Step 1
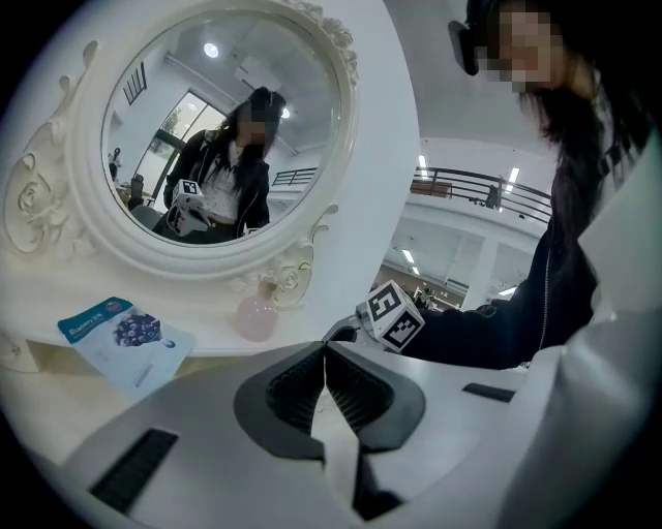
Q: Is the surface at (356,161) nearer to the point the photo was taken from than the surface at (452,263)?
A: Yes
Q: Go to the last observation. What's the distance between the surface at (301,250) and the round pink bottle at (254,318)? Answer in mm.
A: About 194mm
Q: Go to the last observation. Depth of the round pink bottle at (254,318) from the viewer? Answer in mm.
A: About 237mm
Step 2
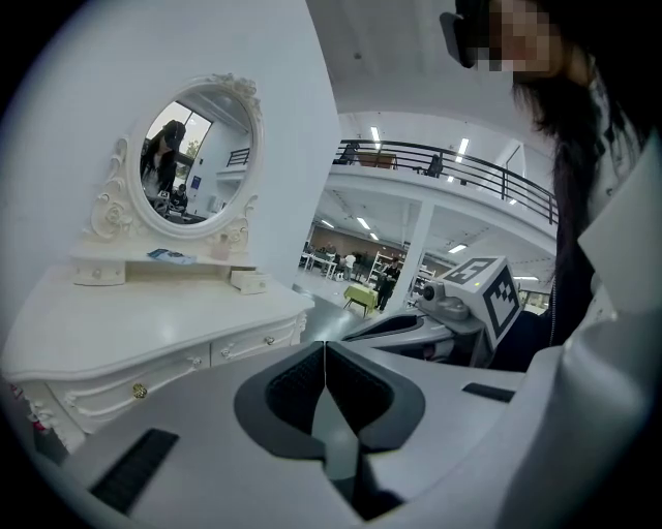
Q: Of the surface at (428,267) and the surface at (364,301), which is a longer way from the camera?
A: The surface at (428,267)
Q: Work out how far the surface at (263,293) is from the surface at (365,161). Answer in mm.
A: About 3540mm
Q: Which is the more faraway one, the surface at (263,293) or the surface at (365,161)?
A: The surface at (365,161)
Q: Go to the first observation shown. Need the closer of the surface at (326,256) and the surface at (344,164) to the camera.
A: The surface at (344,164)
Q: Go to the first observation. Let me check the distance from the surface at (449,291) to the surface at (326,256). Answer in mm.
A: About 4589mm
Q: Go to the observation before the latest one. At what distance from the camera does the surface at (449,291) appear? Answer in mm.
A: About 3595mm
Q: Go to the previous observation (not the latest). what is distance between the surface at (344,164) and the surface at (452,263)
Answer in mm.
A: About 4440mm
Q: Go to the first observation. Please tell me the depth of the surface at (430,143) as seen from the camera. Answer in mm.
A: About 3314mm
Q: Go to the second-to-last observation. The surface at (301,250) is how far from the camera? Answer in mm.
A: About 376mm
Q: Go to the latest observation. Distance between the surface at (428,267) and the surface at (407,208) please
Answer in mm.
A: About 2516mm
